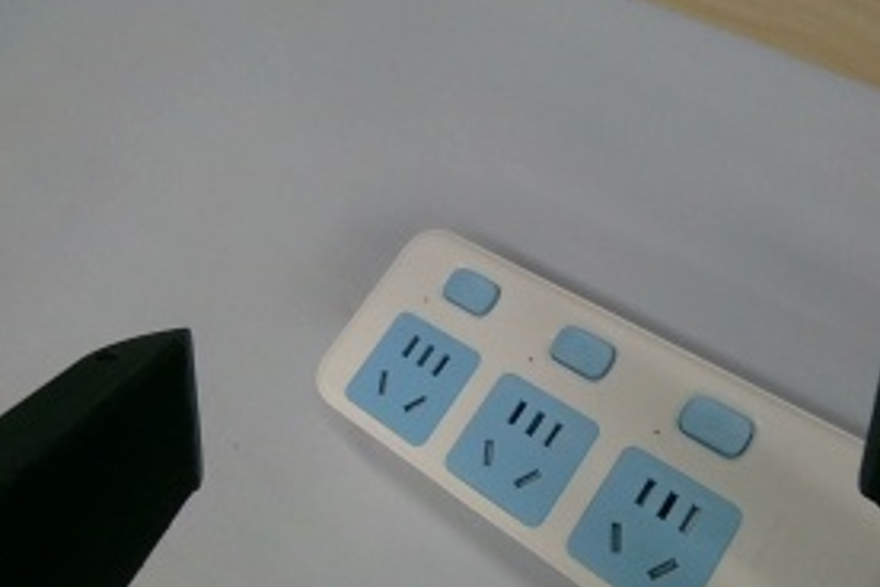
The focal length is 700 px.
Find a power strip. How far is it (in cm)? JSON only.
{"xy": [664, 480], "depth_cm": 18.2}
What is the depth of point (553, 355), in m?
0.204
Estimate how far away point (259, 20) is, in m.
0.360
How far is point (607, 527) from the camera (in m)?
0.181
